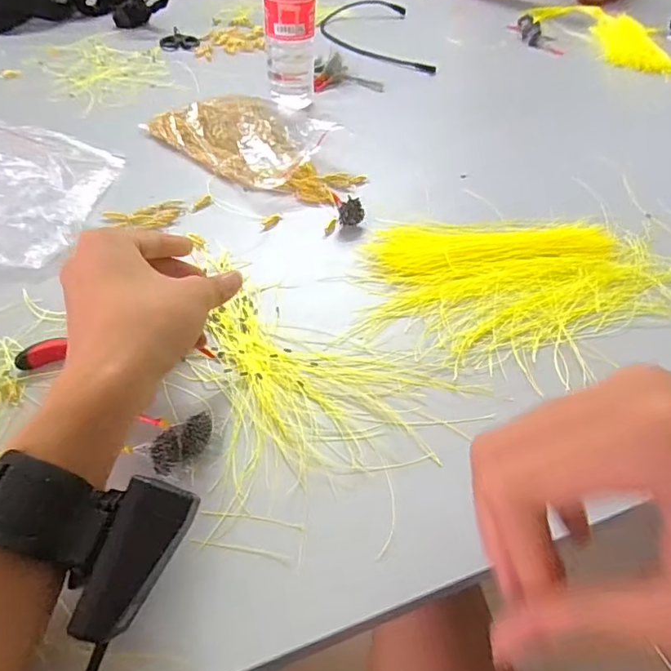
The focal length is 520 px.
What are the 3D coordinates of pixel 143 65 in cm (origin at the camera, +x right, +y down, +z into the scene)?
(-27.7, -38.8, 75.0)

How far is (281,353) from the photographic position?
38.4cm

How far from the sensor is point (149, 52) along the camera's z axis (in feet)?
2.563

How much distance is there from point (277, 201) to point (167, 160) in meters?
0.141

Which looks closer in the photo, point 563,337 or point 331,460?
point 331,460

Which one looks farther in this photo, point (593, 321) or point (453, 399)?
point (593, 321)

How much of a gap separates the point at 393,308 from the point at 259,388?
0.139m

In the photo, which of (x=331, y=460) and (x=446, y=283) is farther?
(x=446, y=283)

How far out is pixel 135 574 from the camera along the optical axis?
8.82 inches

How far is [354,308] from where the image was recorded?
433 millimetres

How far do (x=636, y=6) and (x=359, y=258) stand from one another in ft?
3.757

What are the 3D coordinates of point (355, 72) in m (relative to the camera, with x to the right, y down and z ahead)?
(0.029, -0.390, 0.778)

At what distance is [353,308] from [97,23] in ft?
2.573

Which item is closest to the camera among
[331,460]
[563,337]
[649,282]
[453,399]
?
[331,460]

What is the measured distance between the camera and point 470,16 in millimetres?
1020

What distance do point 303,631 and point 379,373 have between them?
0.585 ft

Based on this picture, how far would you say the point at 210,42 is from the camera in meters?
0.831

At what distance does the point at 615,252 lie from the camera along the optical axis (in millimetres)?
506

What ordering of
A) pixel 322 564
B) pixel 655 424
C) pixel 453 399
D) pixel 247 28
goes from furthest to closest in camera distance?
1. pixel 247 28
2. pixel 453 399
3. pixel 322 564
4. pixel 655 424

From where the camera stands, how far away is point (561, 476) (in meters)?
0.159

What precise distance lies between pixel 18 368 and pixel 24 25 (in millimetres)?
744

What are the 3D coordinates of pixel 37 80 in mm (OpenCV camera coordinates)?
(-398, -339, 689)

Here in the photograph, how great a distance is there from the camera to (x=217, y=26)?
34.88 inches
